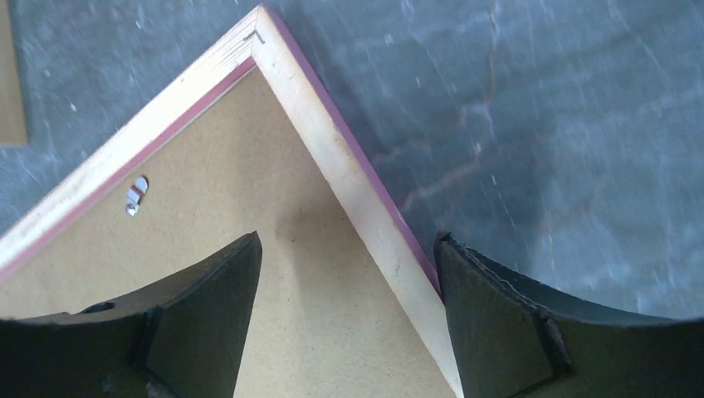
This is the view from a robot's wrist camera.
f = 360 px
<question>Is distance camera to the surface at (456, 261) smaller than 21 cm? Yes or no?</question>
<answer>yes</answer>
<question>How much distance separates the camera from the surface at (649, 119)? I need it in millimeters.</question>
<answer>around 130 mm</answer>
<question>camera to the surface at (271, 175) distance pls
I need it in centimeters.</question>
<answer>around 16.2 cm</answer>
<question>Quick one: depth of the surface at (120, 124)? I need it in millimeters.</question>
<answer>around 195 mm</answer>
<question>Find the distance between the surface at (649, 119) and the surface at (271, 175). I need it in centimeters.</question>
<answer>around 14.9 cm</answer>
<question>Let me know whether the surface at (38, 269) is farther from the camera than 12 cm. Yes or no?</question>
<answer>yes</answer>
